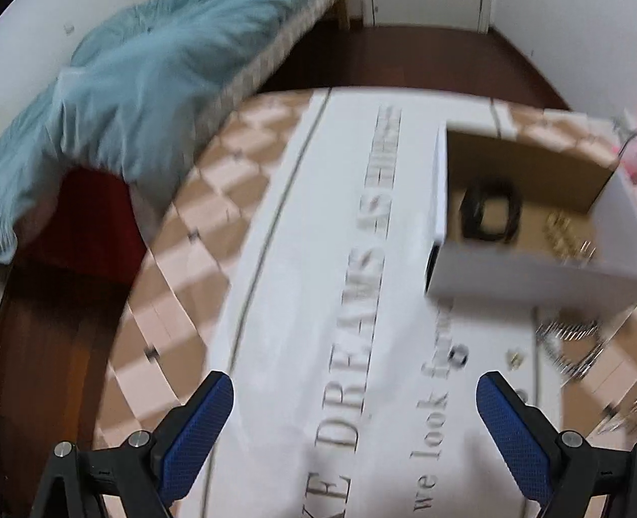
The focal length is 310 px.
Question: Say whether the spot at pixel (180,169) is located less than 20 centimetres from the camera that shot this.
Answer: nope

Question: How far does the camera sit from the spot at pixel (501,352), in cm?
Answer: approx. 18.5 centimetres

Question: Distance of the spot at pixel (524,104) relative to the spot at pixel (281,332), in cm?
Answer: approx. 148.7 centimetres

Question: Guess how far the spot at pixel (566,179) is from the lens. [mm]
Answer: approx. 209 millimetres

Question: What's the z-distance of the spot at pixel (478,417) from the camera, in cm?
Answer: approx. 16.5 centimetres

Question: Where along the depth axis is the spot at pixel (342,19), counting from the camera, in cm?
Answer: approx. 173.7 centimetres

